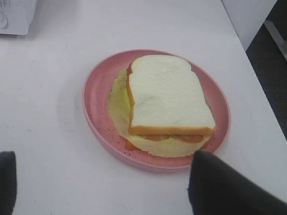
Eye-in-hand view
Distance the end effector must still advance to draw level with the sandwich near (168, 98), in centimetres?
Looks like 26.3 centimetres.
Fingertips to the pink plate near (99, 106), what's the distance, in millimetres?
307 millimetres, roughly.
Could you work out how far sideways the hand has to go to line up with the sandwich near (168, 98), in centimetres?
About 9.0 centimetres right, I think.
